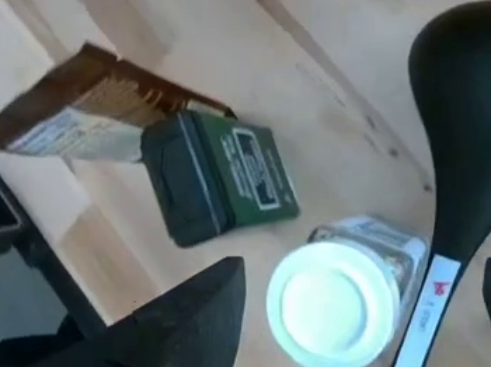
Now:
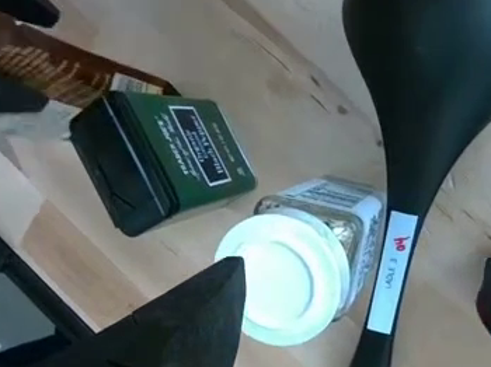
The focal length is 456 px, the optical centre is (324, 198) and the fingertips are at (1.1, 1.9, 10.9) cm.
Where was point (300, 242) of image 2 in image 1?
[359, 273]
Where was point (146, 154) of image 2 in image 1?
[210, 172]
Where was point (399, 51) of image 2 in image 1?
[462, 104]
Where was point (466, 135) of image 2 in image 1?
out of view
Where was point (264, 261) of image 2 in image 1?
[320, 287]
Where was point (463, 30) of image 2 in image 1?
out of view
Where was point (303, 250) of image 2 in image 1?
[361, 280]
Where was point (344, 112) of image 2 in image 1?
[395, 154]
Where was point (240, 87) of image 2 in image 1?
[297, 119]
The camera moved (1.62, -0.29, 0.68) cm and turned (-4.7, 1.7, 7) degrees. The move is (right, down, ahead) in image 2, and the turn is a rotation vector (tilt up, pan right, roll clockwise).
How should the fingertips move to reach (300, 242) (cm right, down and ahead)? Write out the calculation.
In image 1: (359, 273)
Lens distortion: small
With the camera's turn undone = (359, 273) rotated by (4.7, -1.7, -7) degrees = (352, 231)
Shift in x = 352 - 300 = 52 px
Pixels from centre = 352 - 324 = 28 px
Depth = (focal length * move right - pixels from centre * move ahead) / shift = (456 * 1.62 - 28 * 0.68) / 52 = (738.72 - 19.04) / 52 = 719.68 / 52 = 13.8 cm
Right of the camera = (x - centre x) * depth / focal length = (300 - 324) * 13.8 / 456 = -0.7 cm
Down from the camera = (y - centre y) * depth / focal length = (242 - 198) * 13.8 / 456 = 1.3 cm
Offset = (right, down, depth) - fingertips = (-0.7, 1.3, 13.8) - (1.1, 1.9, 10.9) = (-1.8, -0.6, 2.9) cm
Would the fingertips close on that exact spot? no
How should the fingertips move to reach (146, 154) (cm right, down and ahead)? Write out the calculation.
In image 1: (210, 172)
Lens distortion: small
With the camera's turn undone = (210, 172) rotated by (4.7, -1.7, -7) degrees = (190, 149)
Shift in x = 190 - 146 = 44 px
Pixels from centre = 190 - 324 = -134 px
Depth = (focal length * move right - pixels from centre * move ahead) / shift = (456 * 1.62 - (-134) * 0.68) / 44 = (738.72 - (-91.12)) / 44 = 829.84 / 44 = 18.9 cm
Right of the camera = (x - centre x) * depth / focal length = (146 - 324) * 18.9 / 456 = -7.4 cm
Down from the camera = (y - centre y) * depth / focal length = (154 - 198) * 18.9 / 456 = -1.8 cm
Offset = (right, down, depth) - fingertips = (-7.4, -1.8, 18.9) - (1.1, 1.9, 10.9) = (-8.5, -3.7, 8.0) cm
Would the fingertips close on that exact spot? no
